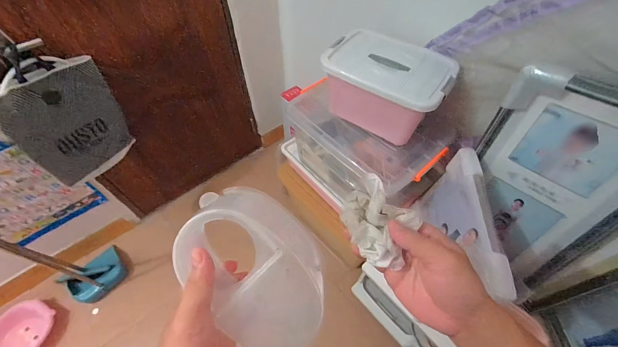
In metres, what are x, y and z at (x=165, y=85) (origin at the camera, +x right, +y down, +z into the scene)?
(-0.687, -0.424, 1.288)

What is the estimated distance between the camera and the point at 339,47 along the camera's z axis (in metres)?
0.804

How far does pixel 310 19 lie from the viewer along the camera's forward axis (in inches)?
54.75

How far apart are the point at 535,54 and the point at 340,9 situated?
95.1 centimetres

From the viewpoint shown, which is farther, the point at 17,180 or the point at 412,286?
the point at 17,180

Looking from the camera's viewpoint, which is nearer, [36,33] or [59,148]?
[36,33]

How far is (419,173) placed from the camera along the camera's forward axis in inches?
31.00

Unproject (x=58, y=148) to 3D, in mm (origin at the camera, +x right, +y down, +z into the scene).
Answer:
(-939, -95, 1007)

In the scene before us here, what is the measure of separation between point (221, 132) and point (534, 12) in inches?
56.64

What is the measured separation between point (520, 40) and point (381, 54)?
0.354 m

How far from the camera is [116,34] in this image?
3.382ft

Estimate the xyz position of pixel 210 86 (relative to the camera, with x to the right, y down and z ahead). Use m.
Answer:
(-0.516, -0.456, 1.403)

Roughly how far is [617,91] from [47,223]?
6.584ft

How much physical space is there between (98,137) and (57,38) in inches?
14.24

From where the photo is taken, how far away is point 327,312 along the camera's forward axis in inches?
56.33

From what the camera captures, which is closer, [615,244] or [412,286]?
[412,286]

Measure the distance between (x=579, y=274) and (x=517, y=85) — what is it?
51.9 centimetres

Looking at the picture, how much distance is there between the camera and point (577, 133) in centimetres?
58.6

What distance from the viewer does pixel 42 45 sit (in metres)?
0.862

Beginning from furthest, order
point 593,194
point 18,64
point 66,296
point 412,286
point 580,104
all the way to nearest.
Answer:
point 66,296, point 18,64, point 580,104, point 593,194, point 412,286

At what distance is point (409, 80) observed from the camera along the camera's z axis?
0.738 m

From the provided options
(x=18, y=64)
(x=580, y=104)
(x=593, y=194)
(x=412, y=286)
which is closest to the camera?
(x=412, y=286)

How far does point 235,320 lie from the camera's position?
231 mm
